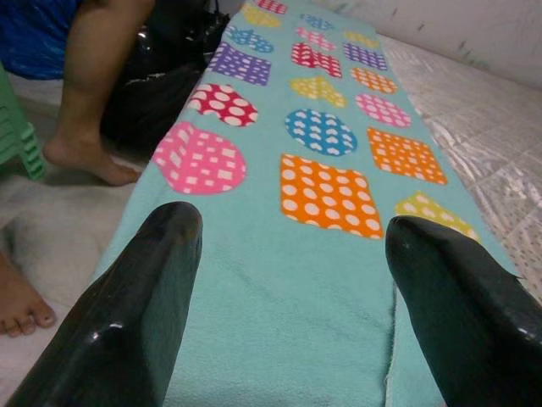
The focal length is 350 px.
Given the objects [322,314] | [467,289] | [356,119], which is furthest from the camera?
[356,119]

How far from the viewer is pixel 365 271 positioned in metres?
0.371

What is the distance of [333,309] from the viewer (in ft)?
1.058

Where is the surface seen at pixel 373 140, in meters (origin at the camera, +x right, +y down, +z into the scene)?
(0.175, -0.113, 0.625)

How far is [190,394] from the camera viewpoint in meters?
0.247

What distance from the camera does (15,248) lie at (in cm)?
75.7

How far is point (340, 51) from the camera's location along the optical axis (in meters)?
0.958

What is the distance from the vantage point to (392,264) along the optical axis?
0.101 meters

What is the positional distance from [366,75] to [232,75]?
0.394 meters

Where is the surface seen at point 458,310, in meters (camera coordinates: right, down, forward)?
(0.035, 0.021, 0.067)

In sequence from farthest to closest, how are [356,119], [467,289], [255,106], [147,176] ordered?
[356,119], [255,106], [147,176], [467,289]

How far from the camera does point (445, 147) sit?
0.705m

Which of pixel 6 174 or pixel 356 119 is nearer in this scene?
pixel 356 119

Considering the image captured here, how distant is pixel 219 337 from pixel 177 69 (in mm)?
788

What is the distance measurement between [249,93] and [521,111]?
0.955m

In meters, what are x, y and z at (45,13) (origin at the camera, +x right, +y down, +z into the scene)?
(-0.681, -0.557, 1.020)

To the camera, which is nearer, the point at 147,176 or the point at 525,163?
the point at 147,176

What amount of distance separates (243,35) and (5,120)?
549 millimetres

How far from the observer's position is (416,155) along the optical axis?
0.635 m

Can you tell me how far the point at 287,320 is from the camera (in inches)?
11.90

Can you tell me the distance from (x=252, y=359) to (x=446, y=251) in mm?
231

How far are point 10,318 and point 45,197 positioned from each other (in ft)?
1.034

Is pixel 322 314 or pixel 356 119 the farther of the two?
pixel 356 119
